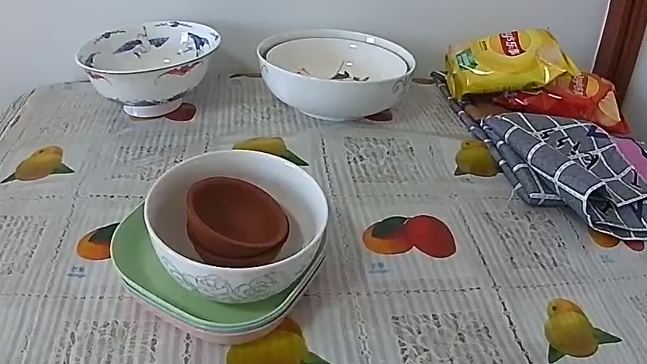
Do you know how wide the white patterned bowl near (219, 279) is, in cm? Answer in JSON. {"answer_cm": 11.8}
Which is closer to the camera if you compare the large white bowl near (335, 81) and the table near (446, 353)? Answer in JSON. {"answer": "table"}
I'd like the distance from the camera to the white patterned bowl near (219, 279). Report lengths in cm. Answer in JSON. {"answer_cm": 28.1}
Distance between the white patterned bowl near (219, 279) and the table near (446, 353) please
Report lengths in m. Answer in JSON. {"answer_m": 0.169}
